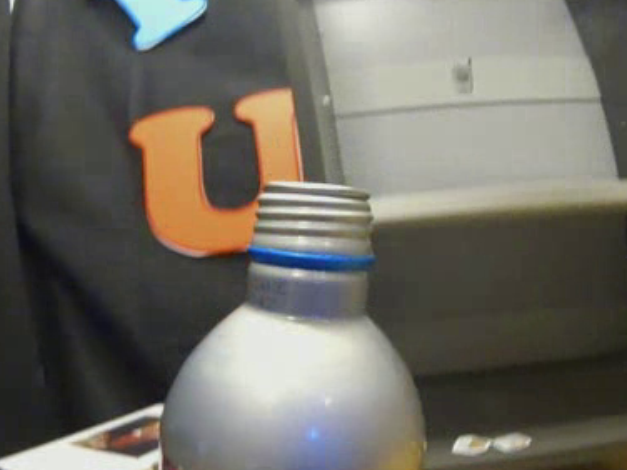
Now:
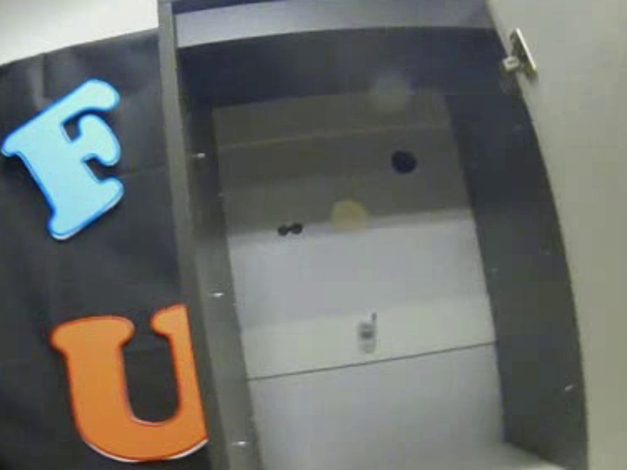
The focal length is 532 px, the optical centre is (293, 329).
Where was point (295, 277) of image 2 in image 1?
[383, 29]
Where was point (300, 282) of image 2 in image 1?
[389, 33]
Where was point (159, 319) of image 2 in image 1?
[242, 106]
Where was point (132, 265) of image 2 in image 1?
[216, 64]
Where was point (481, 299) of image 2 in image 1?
[577, 60]
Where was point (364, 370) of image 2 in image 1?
[461, 114]
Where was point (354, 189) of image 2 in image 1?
out of view
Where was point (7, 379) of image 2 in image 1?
[78, 177]
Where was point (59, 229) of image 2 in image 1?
[142, 41]
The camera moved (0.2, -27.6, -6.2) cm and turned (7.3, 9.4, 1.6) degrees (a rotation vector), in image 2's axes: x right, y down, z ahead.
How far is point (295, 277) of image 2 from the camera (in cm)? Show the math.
Match in image 1: (383, 29)
Lens distortion: too large to triangulate
Depth: about 68.6 cm
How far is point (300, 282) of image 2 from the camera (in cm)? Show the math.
Match in image 1: (389, 33)
Lens distortion: too large to triangulate
Depth: about 68.6 cm
